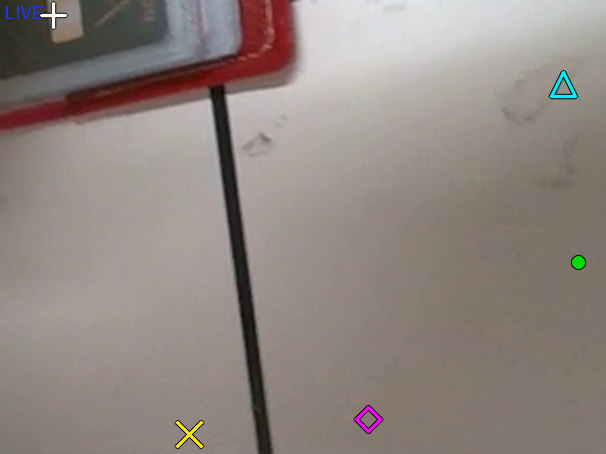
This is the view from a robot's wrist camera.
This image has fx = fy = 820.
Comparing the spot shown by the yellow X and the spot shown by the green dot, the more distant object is the spot shown by the yellow X.
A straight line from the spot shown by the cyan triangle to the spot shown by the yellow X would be 10.8 centimetres long.
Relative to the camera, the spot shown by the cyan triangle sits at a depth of 15.3 centimetres.
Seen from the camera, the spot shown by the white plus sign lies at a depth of 18.1 centimetres.
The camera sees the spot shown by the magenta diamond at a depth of 17.0 centimetres.
